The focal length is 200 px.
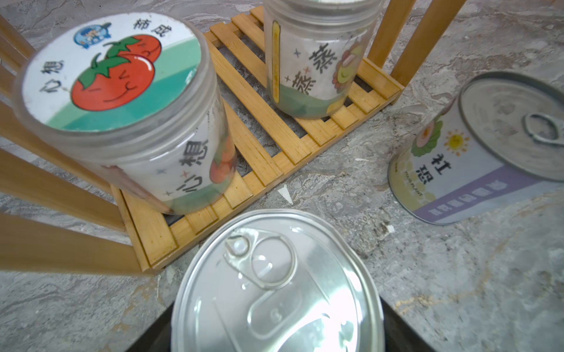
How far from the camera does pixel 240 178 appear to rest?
15.9 cm

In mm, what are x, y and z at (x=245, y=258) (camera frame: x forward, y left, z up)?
(80, 13, -30)

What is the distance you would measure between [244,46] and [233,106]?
68 millimetres

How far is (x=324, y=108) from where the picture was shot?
17.4 cm

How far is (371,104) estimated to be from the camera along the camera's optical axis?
0.195m

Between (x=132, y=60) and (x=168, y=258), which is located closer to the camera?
(x=132, y=60)

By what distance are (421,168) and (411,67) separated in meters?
0.109

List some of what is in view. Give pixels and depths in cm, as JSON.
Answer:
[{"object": "purple-label can", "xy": [458, 170], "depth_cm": 12.3}, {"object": "tomato-lid jar", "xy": [122, 91], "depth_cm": 7.9}]

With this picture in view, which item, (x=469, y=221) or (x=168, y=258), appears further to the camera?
(x=469, y=221)

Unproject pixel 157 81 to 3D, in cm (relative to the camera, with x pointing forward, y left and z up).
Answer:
(8.2, 5.0, 3.8)

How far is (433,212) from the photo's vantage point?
0.513 feet

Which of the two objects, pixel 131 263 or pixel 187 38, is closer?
pixel 187 38

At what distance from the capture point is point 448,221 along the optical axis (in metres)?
0.161

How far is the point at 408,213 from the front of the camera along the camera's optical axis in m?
0.173

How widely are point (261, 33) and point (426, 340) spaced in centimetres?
31.3

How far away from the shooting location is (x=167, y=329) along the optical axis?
6.5cm

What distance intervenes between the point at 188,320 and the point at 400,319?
0.075m

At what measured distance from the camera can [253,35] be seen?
23.5cm
